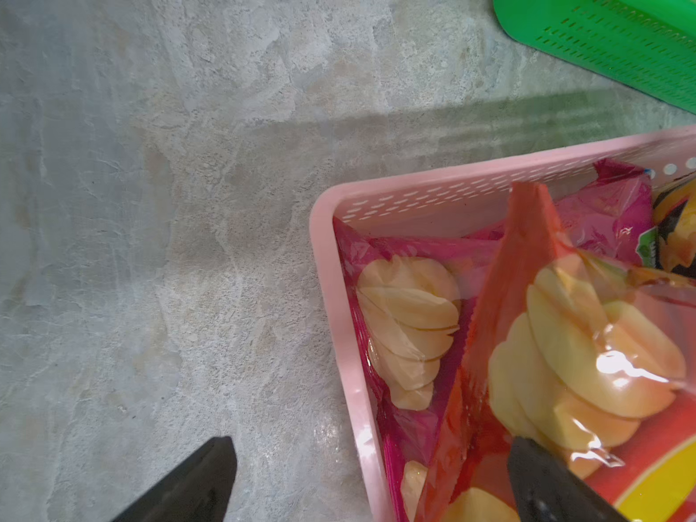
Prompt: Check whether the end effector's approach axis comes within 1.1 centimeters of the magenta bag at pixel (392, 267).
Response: No

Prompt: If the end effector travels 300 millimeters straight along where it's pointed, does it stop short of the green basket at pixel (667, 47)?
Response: No

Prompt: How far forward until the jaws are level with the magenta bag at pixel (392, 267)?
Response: Approx. 2.9 inches

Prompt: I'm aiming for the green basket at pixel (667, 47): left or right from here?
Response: Right

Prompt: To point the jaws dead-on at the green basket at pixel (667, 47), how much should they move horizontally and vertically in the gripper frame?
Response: Right: 8.7 inches, up: 5.2 inches

